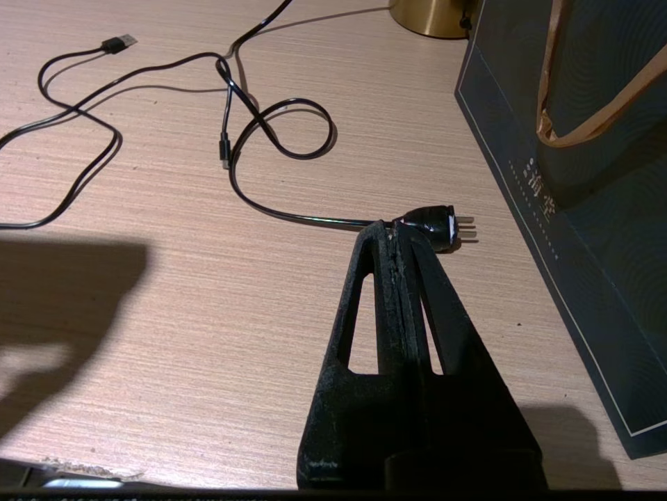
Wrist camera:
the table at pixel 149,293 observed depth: 315 mm.
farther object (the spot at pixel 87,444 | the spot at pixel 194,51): The spot at pixel 194,51.
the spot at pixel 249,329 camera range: 300 mm.
